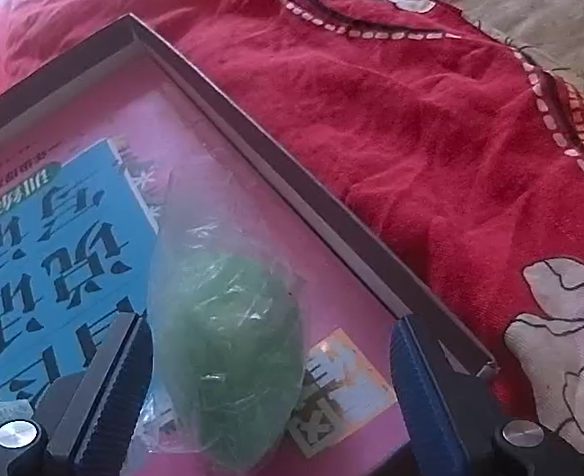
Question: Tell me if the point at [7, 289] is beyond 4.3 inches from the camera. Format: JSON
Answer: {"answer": true}

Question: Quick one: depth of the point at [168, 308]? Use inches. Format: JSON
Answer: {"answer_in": 6}

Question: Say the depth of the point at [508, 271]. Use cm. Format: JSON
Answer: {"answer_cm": 15}

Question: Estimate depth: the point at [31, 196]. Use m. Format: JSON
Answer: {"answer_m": 0.27}

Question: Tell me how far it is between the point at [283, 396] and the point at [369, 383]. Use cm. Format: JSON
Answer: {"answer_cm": 3}

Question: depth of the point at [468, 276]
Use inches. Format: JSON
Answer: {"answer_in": 6}

